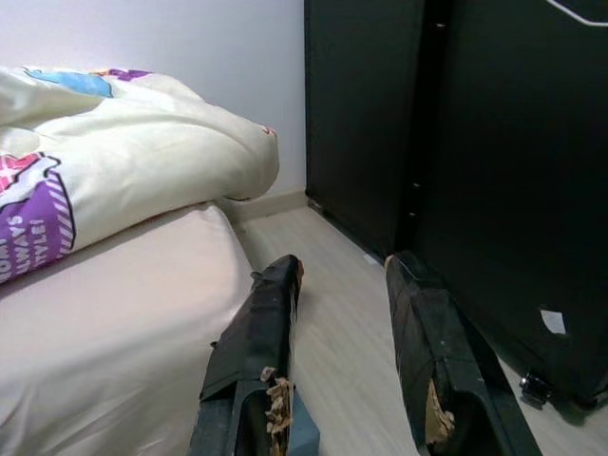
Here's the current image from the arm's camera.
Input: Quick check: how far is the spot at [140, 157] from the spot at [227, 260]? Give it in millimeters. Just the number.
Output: 148
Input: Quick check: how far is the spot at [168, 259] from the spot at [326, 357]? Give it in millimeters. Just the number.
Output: 535
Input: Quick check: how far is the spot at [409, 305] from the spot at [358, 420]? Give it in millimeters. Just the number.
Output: 710
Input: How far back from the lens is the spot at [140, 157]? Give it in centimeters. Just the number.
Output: 42
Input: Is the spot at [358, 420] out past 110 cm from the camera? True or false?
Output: False.
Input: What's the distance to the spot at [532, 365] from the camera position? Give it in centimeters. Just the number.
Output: 71
